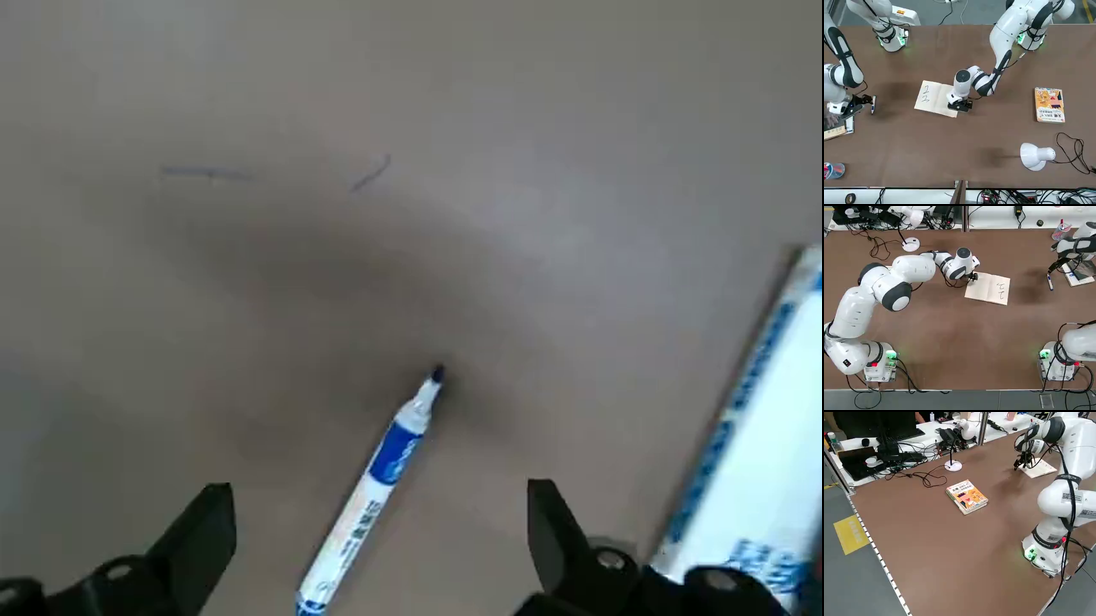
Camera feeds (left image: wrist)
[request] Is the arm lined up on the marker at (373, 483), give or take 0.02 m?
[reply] Nope.
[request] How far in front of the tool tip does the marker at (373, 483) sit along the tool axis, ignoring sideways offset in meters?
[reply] Roughly 0.064 m.
